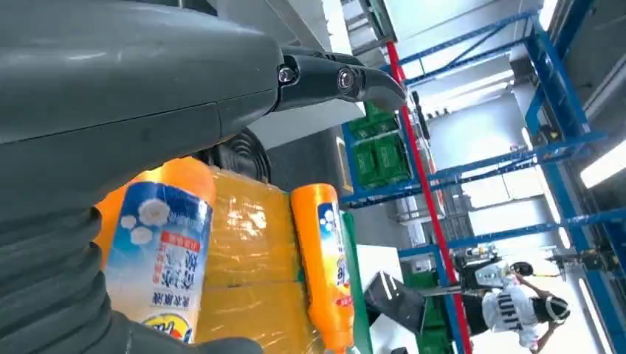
From the lens, point 340,328 is about 19 inches away.
